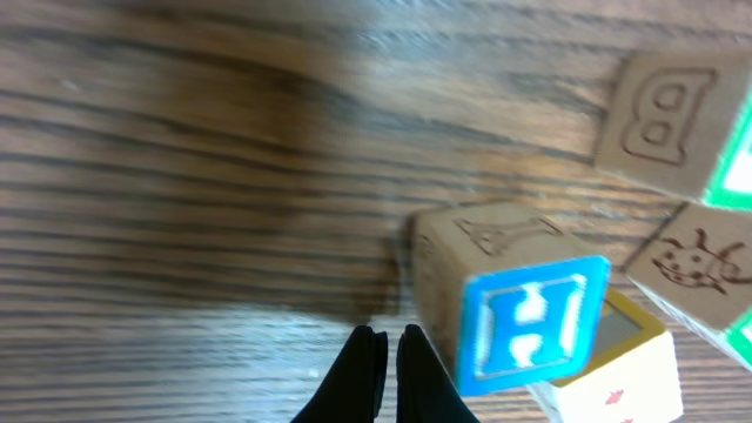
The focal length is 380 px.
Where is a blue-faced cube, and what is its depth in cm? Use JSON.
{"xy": [510, 277], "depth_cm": 7.2}
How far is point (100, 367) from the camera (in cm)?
9.3
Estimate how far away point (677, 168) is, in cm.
7.8
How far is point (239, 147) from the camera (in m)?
0.081
